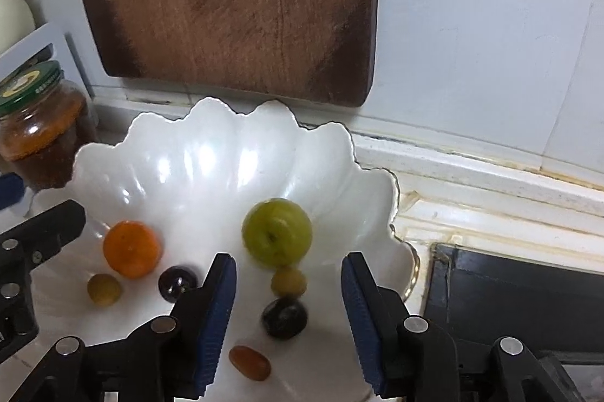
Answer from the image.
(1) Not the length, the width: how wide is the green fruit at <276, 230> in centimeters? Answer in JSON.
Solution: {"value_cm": 4.6}
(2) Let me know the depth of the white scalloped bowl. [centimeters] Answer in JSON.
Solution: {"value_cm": 28.9}
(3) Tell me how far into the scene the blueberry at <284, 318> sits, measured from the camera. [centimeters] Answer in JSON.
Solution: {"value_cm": 18.6}
